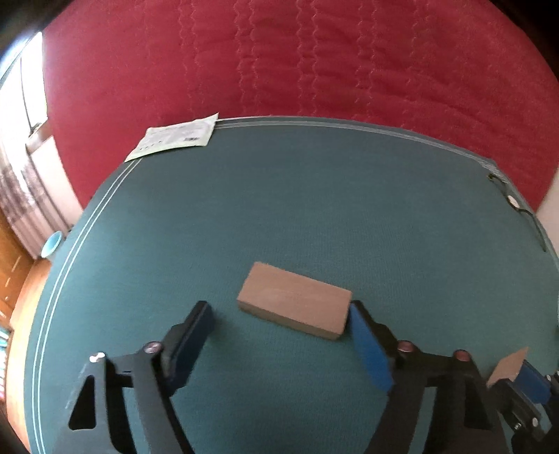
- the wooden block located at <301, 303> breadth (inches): 1
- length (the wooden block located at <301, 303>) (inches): 2
